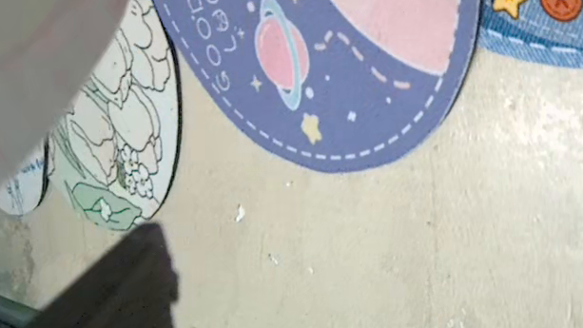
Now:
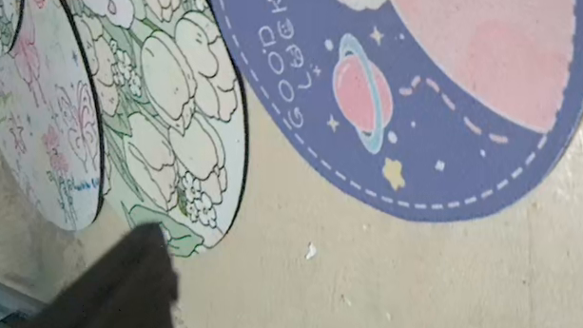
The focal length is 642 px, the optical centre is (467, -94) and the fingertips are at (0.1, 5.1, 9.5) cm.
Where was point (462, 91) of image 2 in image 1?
[369, 42]
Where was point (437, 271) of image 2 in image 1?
[353, 220]
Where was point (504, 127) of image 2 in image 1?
[406, 73]
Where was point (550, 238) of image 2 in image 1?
[449, 178]
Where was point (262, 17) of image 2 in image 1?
out of view
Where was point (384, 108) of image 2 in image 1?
[301, 65]
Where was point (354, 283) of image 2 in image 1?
[279, 241]
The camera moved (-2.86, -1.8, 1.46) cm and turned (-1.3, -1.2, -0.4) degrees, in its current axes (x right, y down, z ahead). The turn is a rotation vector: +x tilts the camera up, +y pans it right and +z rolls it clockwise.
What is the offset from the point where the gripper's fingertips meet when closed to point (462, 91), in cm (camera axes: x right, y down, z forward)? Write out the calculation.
Same point in image 1: (369, 42)
Lens distortion: small
Corrected for the turn = (369, 42) rotated by (1.3, 1.2, 0.4) degrees = (382, 26)
Shift in x = 382 - 462 = -80 px
Pixels from centre = 382 - 467 = -85 px
Depth = (focal length * move right - pixels from centre * move ahead) / shift = (642 * (-2.86) - (-85) * 1.46) / (-80) = (-1836.12 - (-124.1)) / (-80) = -1712.02 / (-80) = 21.4 cm
Right of the camera ~ -0.2 cm
Down from the camera ~ 5.8 cm
Offset = (right, down, depth) - fingertips = (-0.2, 5.8, 21.4) - (0.1, 5.1, 9.5) = (-0.3, 0.7, 11.9) cm
Is that point where the fingertips would close? no
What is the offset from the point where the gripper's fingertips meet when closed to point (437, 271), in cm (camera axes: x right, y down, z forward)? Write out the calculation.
Same point in image 1: (353, 220)
Lens distortion: small
Corrected for the turn = (353, 220) rotated by (1.3, 1.2, 0.4) degrees = (366, 200)
Shift in x = 366 - 437 = -71 px
Pixels from centre = 366 - 467 = -101 px
Depth = (focal length * move right - pixels from centre * move ahead) / shift = (642 * (-2.86) - (-101) * 1.46) / (-71) = (-1836.12 - (-147.46)) / (-71) = -1688.66 / (-71) = 23.8 cm
Right of the camera ~ -1.1 cm
Down from the camera ~ 12.7 cm
Offset = (right, down, depth) - fingertips = (-1.1, 12.7, 23.8) - (0.1, 5.1, 9.5) = (-1.2, 7.6, 14.3) cm
Is that point where the fingertips would close? no
